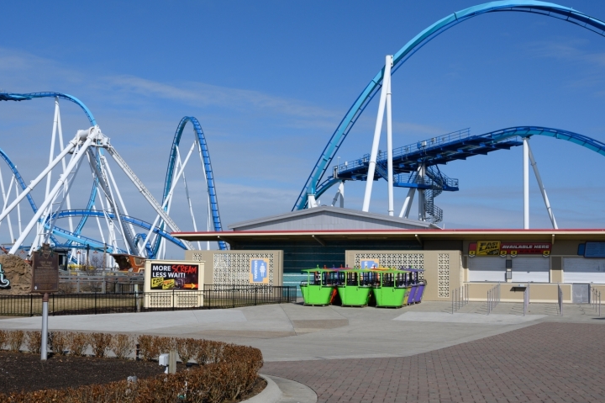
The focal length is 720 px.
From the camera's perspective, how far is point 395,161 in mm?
54152

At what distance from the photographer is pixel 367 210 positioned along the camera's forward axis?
140 feet

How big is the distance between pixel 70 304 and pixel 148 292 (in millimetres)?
4003

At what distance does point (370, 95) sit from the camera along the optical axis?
46824mm

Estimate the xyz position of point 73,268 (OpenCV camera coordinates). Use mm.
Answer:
(-22979, 6742, 71209)

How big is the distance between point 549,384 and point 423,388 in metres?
2.25

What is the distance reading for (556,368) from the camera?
556 inches

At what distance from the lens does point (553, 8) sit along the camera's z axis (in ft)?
134

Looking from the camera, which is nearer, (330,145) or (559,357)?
(559,357)

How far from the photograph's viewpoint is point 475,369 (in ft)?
45.8

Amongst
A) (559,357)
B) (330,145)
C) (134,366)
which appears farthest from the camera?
(330,145)

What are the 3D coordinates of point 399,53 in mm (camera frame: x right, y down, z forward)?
(5682, -8685, 43240)

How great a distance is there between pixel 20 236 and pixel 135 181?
9638mm

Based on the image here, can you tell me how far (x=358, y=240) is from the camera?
3763cm

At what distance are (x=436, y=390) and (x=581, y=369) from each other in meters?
4.13

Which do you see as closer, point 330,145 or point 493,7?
point 493,7

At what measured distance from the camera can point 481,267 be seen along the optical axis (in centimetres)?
3638

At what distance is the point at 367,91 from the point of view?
46.3m

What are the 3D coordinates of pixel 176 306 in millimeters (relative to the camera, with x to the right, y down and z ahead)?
(-5252, 4364, 29665)

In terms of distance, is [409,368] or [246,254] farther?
[246,254]

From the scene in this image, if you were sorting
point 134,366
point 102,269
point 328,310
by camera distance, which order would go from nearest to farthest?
point 134,366 < point 328,310 < point 102,269

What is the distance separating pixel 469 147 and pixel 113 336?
3997 centimetres

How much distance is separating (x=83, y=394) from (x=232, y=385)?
2.50 meters
